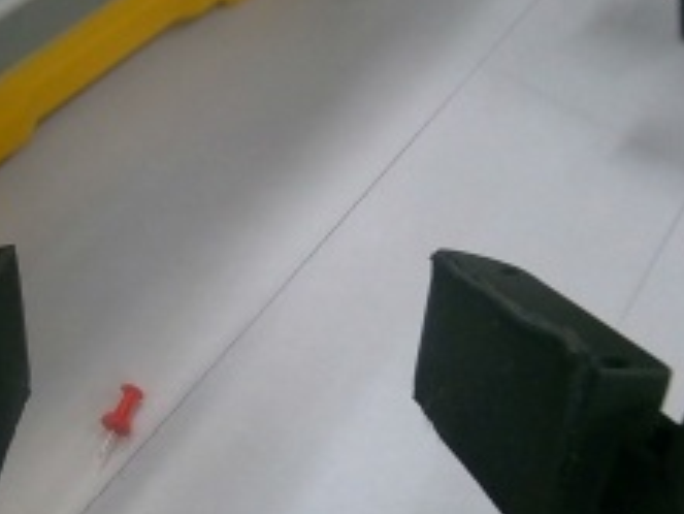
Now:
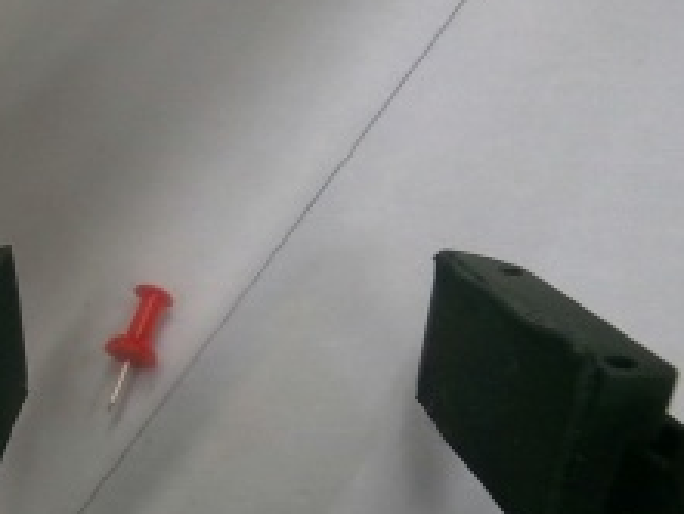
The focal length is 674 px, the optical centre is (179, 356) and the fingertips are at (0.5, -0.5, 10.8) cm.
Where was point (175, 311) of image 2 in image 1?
[145, 401]
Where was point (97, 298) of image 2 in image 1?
[94, 391]
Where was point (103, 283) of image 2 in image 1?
[99, 382]
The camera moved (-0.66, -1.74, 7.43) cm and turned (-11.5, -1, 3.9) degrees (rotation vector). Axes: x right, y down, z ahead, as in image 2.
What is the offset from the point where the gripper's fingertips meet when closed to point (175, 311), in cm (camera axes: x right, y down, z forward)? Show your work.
Same point in image 1: (145, 401)
Lens distortion: small
Corrected for the turn = (145, 401) rotated by (11.5, 1, -3.9) degrees = (155, 267)
Parallax in y = 267 - 311 = -44 px
Pixels from centre = 267 - 356 = -89 px
Depth = (focal length × move down - pixels from centre × move ahead) / parallax = (674 × (-1.74) - (-89) × 7.43) / (-44) = (-1172.76 - (-661.27)) / (-44) = -511.49 / (-44) = 11.6 cm
Right of the camera = (x - centre x) × depth / focal length = (175 - 179) × 11.6 / 674 = -0.1 cm
Down from the camera = (y - centre y) × depth / focal length = (311 - 356) × 11.6 / 674 = -0.8 cm
Offset = (right, down, depth) - fingertips = (-0.1, -0.8, 11.6) - (0.5, -0.5, 10.8) = (-0.6, -0.3, 0.8) cm
Would closing now pinch that exact spot? maybe
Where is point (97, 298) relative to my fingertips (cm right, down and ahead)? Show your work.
Same point in image 1: (94, 391)
Lens distortion: small
Corrected for the turn = (94, 391) rotated by (11.5, 1, -3.9) degrees = (103, 260)
Parallax in y = 260 - 298 = -38 px
Pixels from centre = 260 - 356 = -96 px
Depth = (focal length × move down - pixels from centre × move ahead) / parallax = (674 × (-1.74) - (-96) × 7.43) / (-38) = (-1172.76 - (-713.28)) / (-38) = -459.48 / (-38) = 12.1 cm
Right of the camera = (x - centre x) × depth / focal length = (97 - 179) × 12.1 / 674 = -1.5 cm
Down from the camera = (y - centre y) × depth / focal length = (298 - 356) × 12.1 / 674 = -1.0 cm
Offset = (right, down, depth) - fingertips = (-1.5, -1.0, 12.1) - (0.5, -0.5, 10.8) = (-2.0, -0.5, 1.3) cm
Would closing now pinch that exact spot? maybe
